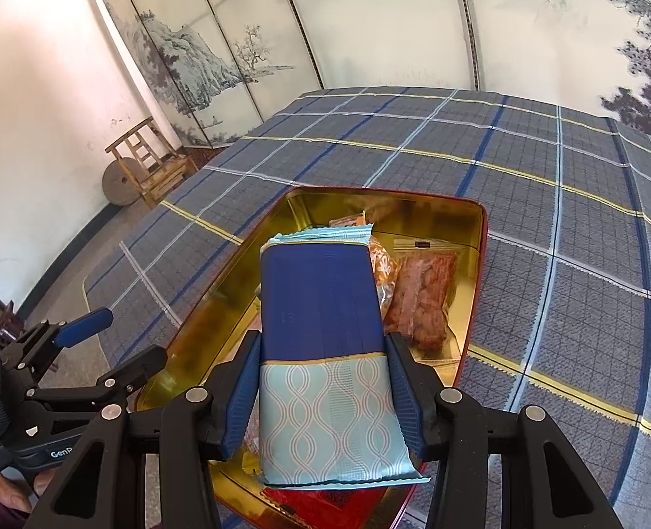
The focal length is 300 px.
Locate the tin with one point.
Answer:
[478,242]

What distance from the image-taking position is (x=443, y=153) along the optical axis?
0.33 meters

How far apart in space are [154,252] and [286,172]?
22.0 centimetres

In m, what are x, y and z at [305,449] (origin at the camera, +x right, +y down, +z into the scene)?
(-0.006, 0.061, 0.084)

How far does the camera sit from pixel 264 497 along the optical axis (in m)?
0.14

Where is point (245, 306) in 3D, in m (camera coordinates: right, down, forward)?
(-0.068, 0.036, 0.247)

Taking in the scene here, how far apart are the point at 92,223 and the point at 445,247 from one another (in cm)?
319.9

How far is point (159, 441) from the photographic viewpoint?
5.4 cm

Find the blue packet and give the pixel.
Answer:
[324, 320]

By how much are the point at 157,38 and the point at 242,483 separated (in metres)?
1.78

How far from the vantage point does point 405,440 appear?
0.08 m

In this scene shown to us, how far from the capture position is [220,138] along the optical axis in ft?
4.93

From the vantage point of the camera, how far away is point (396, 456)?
8.2 centimetres

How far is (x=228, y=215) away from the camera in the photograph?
369 millimetres

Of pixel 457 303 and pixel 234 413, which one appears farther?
pixel 457 303

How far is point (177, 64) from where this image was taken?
1.14m

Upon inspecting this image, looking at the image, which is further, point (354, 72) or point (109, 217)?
point (109, 217)

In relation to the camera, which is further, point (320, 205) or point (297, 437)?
point (320, 205)

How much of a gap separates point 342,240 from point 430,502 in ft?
0.51
